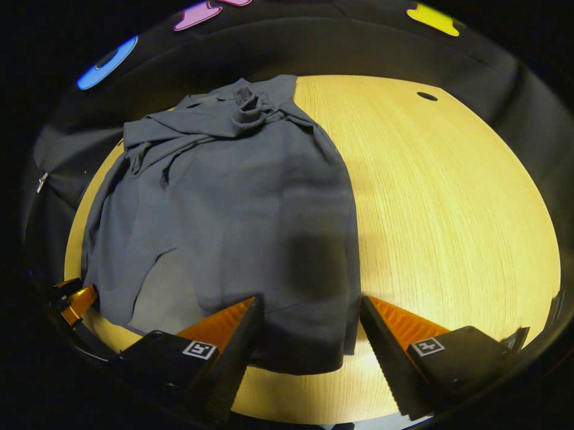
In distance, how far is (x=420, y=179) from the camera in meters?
0.182

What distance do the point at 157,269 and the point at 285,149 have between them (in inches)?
8.57

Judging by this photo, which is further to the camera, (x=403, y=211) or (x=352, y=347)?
(x=403, y=211)

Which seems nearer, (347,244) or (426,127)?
(347,244)

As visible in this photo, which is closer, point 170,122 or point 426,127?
point 426,127

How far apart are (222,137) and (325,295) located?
0.911 feet

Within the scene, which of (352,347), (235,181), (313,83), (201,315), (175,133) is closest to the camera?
(352,347)

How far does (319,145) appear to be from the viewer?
21.6cm

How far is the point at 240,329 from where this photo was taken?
95 millimetres

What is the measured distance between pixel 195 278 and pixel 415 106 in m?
0.473

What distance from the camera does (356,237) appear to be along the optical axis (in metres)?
0.160

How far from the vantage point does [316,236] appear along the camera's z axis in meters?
0.160

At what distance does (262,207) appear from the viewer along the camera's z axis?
18.8cm

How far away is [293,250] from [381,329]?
97mm

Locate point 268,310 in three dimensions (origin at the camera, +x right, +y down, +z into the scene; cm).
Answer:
(-1.7, 8.4, 13.5)

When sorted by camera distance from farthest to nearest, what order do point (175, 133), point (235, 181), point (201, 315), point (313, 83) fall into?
point (313, 83), point (175, 133), point (235, 181), point (201, 315)

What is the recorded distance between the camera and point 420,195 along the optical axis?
17.2 cm

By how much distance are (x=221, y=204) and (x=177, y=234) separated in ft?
0.209

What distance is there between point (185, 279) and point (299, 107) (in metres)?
0.318

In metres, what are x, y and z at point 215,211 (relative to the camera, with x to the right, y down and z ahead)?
(-0.075, -0.005, 0.196)

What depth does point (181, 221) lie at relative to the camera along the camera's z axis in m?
0.197

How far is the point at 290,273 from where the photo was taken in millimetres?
148

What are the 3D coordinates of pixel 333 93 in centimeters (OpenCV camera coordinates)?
(8.7, -28.8, 32.1)
